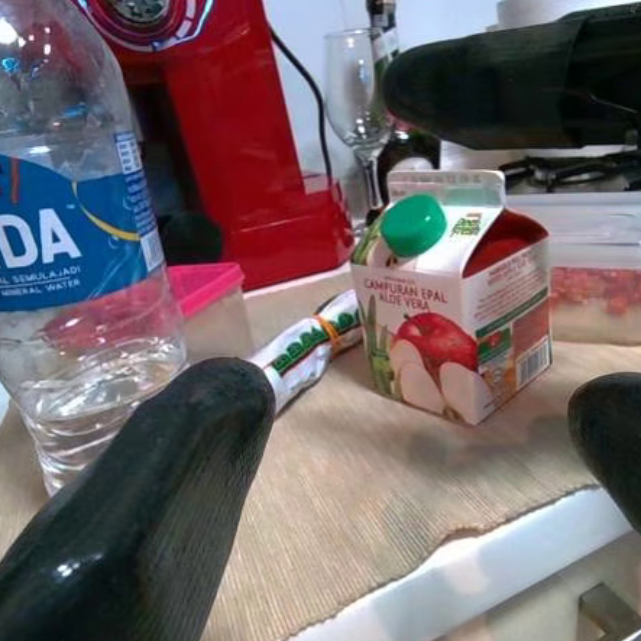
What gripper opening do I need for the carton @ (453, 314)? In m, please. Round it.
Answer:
0.09 m.
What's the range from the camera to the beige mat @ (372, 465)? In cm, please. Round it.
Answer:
25 cm.
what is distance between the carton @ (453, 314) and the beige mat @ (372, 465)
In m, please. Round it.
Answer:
0.07 m.
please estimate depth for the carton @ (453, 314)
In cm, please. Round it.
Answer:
25 cm.
